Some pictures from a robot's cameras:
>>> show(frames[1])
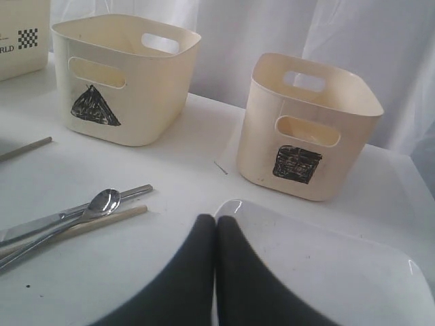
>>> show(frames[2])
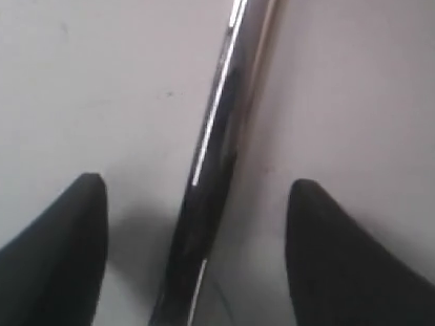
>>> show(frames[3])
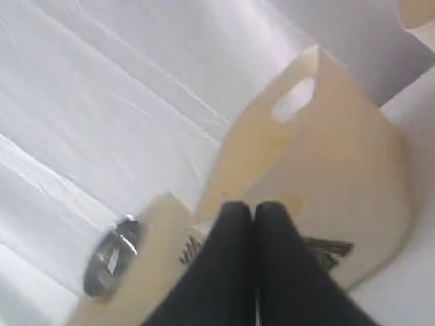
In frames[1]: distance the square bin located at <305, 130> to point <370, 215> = 163 millimeters
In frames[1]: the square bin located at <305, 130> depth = 447 millimeters
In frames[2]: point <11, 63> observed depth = 133 millimeters
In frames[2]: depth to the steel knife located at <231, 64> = 134 millimeters
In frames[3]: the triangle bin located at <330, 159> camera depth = 519 millimeters
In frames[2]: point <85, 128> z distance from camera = 136 millimeters
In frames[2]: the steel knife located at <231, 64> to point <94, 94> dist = 37 millimeters
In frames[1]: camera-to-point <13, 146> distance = 477 millimeters
